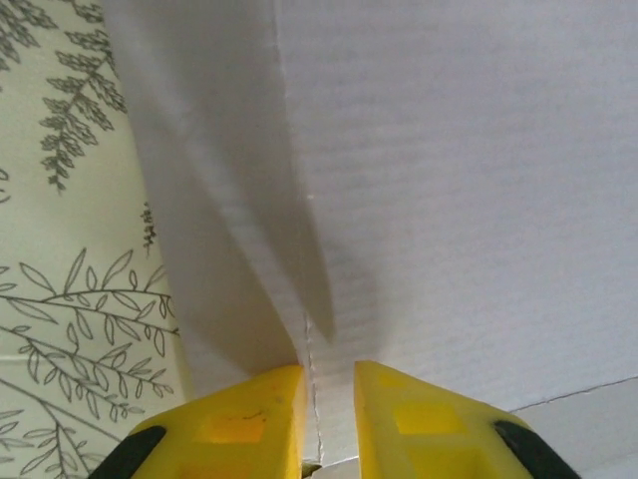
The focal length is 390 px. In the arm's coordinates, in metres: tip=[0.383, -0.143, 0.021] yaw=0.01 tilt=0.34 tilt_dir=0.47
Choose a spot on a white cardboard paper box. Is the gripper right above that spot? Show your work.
White cardboard paper box: pixel (395, 184)
Spot straight below the gripper: (326, 376)
Gap right in the image ≈ 0.016 m
Gap up in the image ≈ 0.047 m
Image right, in the arm's axes = (cos(yaw), sin(yaw)) = (cos(0.01), sin(0.01)) = (1.000, 0.010)
Image up, in the arm's axes = (-sin(yaw), cos(yaw)) = (-0.010, 1.000)
Move = gap right × image right + gap up × image up = 0.016 × (1.000, 0.010) + 0.047 × (-0.010, 1.000) = (0.016, 0.047) m
New position = tip + move = (0.383, -0.143) + (0.016, 0.047) = (0.399, -0.096) m
Distance to move = √(0.016² + 0.047²) = 0.050 m
Lined up (within 0.02 m)? 0.050 ≥ 0.02, so no
